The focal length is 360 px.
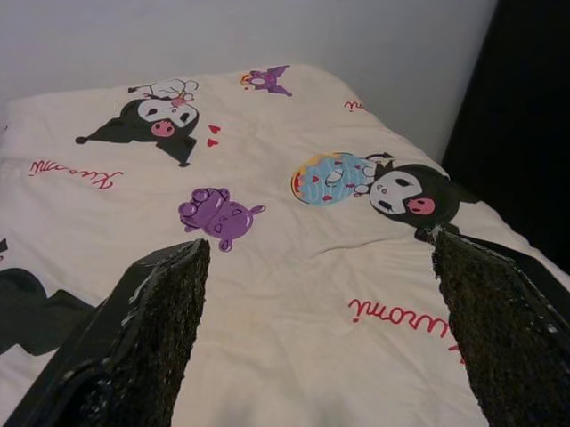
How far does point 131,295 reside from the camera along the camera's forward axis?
0.230 feet

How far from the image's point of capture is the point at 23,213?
0.492 meters

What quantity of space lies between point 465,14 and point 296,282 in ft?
2.935

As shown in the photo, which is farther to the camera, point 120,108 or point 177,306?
point 120,108

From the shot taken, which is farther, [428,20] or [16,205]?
[428,20]

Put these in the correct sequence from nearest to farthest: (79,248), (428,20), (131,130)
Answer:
(79,248) < (131,130) < (428,20)

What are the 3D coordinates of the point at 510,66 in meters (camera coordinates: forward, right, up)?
(0.931, 0.579, 0.381)

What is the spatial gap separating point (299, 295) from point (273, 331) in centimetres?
5.3

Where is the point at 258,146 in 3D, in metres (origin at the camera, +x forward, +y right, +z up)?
(0.633, -0.050, 0.117)

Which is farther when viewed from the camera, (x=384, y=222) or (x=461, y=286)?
(x=384, y=222)

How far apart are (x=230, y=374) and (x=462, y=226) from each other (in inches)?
13.84

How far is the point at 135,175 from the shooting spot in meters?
0.562

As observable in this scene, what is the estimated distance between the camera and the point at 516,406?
0.068 metres

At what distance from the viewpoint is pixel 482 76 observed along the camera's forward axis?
1.013 meters

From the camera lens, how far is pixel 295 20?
0.808 metres

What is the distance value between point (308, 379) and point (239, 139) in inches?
17.19

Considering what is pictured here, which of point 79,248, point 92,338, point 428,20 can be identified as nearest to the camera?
point 92,338

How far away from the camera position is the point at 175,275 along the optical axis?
0.082 meters

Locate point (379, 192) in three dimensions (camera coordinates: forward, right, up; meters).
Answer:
(0.538, 0.137, 0.031)

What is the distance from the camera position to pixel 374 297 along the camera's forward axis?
15.96 inches

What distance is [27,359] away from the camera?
13.35 inches

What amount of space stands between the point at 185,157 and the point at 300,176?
0.194m

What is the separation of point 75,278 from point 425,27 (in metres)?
0.943
